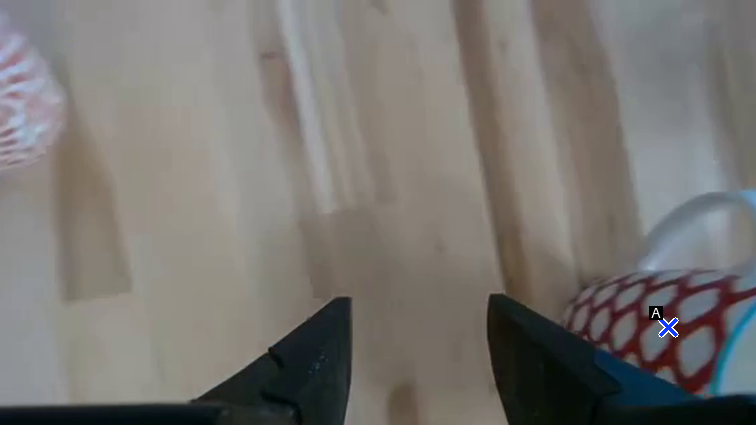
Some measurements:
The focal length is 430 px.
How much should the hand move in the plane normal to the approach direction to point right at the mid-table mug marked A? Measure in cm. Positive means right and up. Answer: (+9.2, -2.7)
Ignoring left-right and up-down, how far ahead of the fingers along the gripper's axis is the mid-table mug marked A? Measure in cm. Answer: 3.7
